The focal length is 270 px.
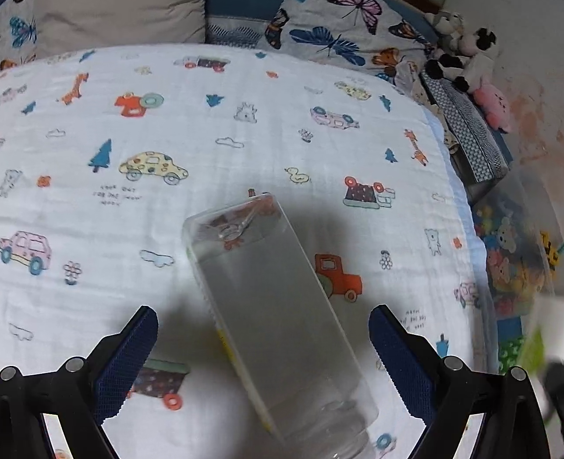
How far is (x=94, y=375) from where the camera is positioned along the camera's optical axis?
0.06 meters

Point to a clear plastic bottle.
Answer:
(275, 312)

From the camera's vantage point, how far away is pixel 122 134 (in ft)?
0.58

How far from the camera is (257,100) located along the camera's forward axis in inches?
9.15

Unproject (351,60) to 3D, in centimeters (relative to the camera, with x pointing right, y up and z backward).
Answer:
(24.0, 55.6, -74.7)

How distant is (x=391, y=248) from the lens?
0.20 m

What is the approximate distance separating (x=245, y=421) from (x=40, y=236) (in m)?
0.18

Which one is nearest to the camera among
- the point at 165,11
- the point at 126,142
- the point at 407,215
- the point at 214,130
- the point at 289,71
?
the point at 126,142

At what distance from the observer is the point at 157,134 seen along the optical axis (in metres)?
0.19

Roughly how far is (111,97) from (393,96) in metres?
0.34

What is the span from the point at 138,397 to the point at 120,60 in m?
0.31

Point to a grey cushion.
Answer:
(118,1)

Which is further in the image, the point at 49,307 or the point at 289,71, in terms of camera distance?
the point at 289,71

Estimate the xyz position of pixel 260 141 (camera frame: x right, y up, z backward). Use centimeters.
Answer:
(-1.7, 7.1, -21.0)

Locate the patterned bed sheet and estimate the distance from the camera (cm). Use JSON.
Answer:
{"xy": [87, 119], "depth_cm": 17.3}

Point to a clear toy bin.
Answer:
(516,259)

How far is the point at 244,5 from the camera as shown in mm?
686

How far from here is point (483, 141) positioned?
707mm

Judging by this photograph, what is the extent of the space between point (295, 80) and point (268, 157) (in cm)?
12.5

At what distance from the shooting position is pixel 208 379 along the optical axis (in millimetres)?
130

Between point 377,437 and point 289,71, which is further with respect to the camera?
point 289,71
